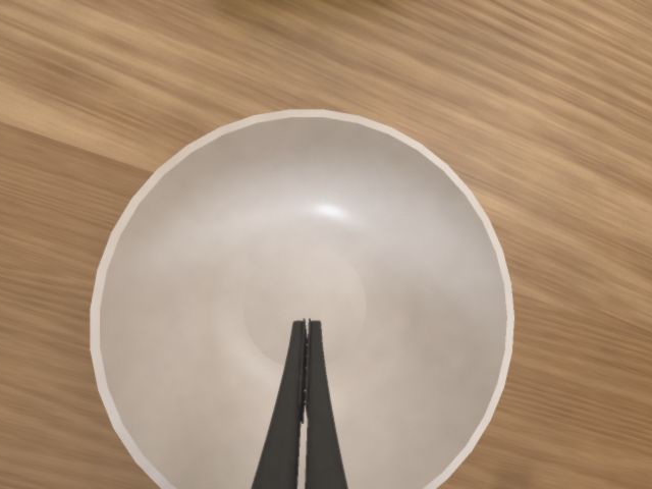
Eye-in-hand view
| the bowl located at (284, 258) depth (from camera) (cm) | 20 |
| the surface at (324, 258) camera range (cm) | 21 |
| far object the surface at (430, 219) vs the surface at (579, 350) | surface at (579, 350) |
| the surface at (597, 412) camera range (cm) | 22 |
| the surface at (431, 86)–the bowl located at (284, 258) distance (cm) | 13 |
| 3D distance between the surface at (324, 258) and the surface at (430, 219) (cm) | 6 |
